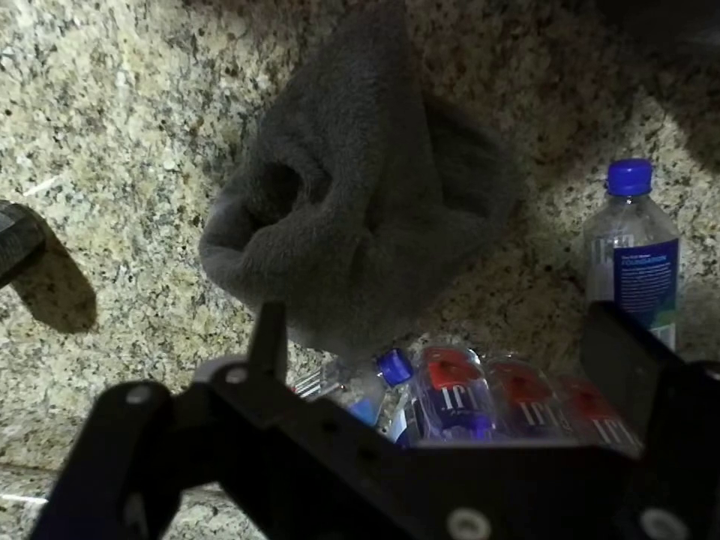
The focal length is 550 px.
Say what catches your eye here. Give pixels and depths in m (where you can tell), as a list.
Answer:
- water bottle (637,256)
- grey towel (348,202): 0.339 m

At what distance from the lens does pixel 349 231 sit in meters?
0.346

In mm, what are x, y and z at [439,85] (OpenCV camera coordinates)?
(63, -148, 442)

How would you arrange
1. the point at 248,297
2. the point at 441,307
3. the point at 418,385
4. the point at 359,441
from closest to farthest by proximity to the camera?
1. the point at 359,441
2. the point at 248,297
3. the point at 418,385
4. the point at 441,307

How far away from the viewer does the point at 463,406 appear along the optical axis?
448 millimetres

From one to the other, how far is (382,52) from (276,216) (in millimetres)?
136

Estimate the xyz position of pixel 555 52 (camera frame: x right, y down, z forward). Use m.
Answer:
(0.151, -0.169, 0.436)

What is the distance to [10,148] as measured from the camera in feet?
1.478

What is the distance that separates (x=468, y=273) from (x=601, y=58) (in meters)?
0.202

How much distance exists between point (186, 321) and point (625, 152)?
0.416 metres

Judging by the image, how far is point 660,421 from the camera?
0.096 metres

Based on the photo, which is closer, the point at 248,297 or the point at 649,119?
the point at 248,297

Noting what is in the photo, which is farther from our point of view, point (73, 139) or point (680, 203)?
point (680, 203)

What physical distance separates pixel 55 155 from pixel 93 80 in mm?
74

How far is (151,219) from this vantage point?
1.570 ft

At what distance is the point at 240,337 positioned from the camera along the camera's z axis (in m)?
0.528

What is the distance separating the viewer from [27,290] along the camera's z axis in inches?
19.73

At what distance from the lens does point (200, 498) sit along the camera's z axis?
1.649 feet
